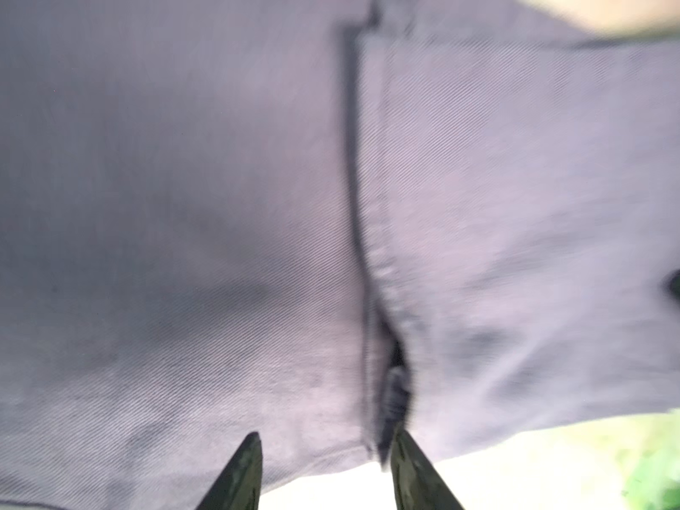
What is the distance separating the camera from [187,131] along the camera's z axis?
12.2 cm

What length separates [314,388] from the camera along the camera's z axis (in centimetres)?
15.7

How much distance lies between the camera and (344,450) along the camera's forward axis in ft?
0.554

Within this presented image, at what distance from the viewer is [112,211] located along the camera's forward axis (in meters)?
0.116

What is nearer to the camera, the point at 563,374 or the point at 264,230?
the point at 264,230

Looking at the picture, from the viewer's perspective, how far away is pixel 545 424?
0.220 metres

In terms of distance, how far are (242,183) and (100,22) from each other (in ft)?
0.240

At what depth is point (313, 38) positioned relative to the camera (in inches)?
5.20

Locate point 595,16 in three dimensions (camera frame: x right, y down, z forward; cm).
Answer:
(15.0, -13.1, 18.3)

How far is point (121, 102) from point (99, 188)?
33 millimetres

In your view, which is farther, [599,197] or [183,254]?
[599,197]

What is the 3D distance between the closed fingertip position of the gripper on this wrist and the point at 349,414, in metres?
0.082

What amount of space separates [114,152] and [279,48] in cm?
8.0

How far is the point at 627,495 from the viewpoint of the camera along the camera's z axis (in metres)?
0.303

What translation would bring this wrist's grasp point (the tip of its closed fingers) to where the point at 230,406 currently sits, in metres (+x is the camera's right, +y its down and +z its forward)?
(-0.051, 0.017, 0.050)

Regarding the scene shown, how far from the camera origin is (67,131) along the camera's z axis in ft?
0.357

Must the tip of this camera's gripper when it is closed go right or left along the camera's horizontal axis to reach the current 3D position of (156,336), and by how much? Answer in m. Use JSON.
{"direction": "left", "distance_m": 0.080}

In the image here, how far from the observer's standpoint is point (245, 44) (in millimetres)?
125

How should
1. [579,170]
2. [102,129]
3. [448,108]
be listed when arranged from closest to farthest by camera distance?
[102,129] < [448,108] < [579,170]

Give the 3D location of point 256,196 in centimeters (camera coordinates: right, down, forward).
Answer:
(-3.9, -2.5, 13.3)

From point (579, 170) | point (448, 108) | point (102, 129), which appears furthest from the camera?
point (579, 170)

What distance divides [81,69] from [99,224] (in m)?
0.055

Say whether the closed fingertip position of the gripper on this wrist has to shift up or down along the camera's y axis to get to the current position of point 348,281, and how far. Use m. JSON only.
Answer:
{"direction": "up", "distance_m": 0.042}

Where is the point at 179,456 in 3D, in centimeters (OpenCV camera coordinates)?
(-8.1, 9.4, 13.5)

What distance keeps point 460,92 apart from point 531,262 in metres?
0.097

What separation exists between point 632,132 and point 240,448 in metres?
0.271

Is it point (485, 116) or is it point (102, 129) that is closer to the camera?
point (102, 129)
